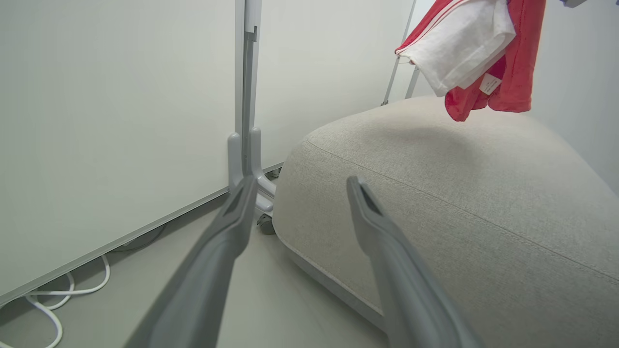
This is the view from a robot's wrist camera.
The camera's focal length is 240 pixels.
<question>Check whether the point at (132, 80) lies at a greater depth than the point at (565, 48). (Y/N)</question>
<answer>N</answer>
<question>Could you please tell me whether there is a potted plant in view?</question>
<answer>No, there is no potted plant in view.</answer>
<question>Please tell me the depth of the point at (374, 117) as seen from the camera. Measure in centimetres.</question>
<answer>Approximately 51.8 cm</answer>
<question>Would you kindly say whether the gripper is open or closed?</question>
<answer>The gripper is open.</answer>
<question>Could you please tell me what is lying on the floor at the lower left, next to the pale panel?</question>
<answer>A white cable is lying on the floor next to the panel.</answer>
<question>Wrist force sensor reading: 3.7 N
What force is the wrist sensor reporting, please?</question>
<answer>3.7 N</answer>
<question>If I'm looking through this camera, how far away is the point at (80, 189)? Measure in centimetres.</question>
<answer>Approximately 39.3 cm</answer>
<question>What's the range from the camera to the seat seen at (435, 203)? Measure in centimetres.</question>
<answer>Approximately 30.5 cm</answer>
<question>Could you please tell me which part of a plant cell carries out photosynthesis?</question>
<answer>The chloroplast</answer>
